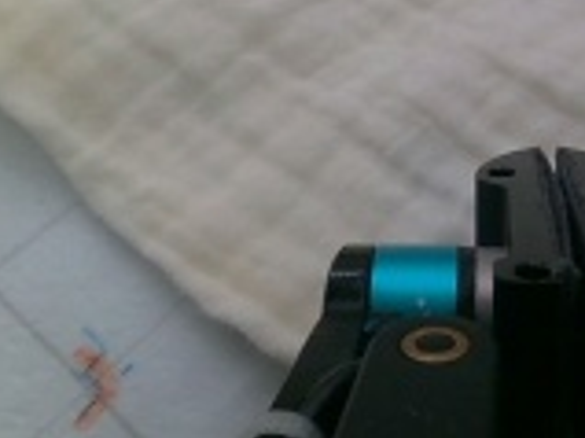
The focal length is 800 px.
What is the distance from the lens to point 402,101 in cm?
13.6

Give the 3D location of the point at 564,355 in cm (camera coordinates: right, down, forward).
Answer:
(2.7, 1.4, 7.7)

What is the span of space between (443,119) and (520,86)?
16mm

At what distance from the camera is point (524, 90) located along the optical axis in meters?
0.134

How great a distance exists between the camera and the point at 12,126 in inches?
5.58

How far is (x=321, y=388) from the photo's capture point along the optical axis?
0.247 feet

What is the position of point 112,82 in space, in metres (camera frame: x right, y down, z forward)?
(-0.029, -0.023, 0.144)

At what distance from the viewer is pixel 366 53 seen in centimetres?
14.1

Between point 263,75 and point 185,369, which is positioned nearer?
point 185,369

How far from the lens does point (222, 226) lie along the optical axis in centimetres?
12.8

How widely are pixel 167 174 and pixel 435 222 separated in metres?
0.047

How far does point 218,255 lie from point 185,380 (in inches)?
0.76

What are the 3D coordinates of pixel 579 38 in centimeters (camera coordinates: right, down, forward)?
(5.2, -3.3, 13.8)

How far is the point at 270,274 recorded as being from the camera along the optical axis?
0.123 meters

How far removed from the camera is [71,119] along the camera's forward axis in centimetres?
14.1

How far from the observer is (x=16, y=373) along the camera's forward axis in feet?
0.397

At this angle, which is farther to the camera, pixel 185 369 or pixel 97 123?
pixel 97 123

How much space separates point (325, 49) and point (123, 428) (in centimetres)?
7.0

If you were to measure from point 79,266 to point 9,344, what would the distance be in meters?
0.014
